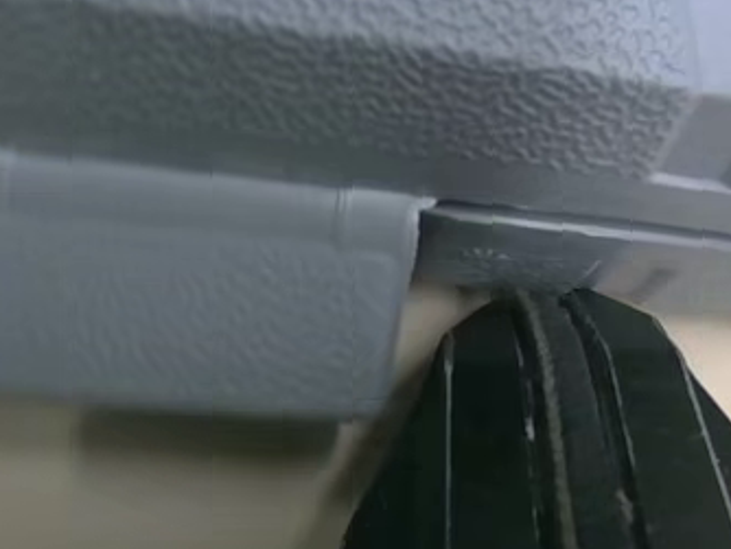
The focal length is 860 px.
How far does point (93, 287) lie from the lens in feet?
0.227

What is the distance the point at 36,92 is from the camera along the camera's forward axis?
63 mm

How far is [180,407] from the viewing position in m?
0.073

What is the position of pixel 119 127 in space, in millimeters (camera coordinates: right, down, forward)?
(-17, -11, 65)

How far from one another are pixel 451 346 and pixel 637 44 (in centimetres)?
3.0

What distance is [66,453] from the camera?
8.4 cm

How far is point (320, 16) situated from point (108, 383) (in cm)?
3.4

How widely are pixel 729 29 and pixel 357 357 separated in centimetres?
3.9

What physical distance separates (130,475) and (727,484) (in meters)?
0.052

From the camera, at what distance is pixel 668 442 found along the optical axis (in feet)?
0.205

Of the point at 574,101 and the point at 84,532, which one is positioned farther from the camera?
the point at 84,532

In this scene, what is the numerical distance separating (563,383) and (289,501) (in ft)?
0.097

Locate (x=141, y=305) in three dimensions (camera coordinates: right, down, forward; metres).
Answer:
(-0.017, 0.002, 0.070)

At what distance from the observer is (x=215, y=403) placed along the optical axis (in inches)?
2.88

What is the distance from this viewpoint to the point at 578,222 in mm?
73

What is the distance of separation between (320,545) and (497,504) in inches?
1.05

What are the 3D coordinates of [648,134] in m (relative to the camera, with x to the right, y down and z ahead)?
(0.022, -0.011, 0.064)

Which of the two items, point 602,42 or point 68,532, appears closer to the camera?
point 602,42

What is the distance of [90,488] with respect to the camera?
0.083m

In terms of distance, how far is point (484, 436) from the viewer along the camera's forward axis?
0.065 m
